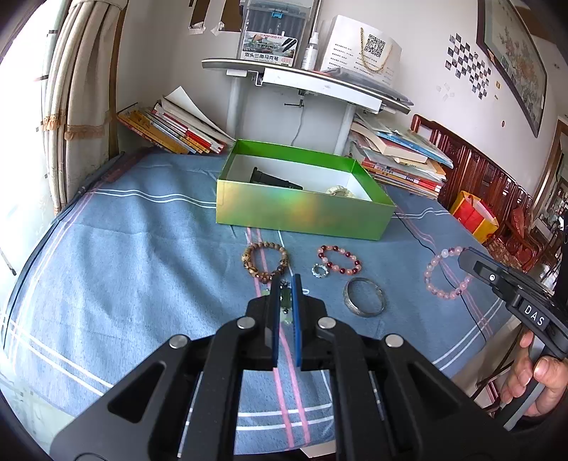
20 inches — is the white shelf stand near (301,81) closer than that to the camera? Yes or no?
Yes.

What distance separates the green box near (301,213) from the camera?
12.3 inches.

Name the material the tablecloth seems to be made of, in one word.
Fabric

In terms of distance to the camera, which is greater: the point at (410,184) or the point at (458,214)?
The point at (458,214).

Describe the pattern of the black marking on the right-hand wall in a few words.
Black and white checkered squares

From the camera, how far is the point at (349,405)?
1.4 inches.

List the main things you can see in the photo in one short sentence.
A table with a blue cloth holds bracelets, a green box, a white raised shelf and stacks of books and papers.

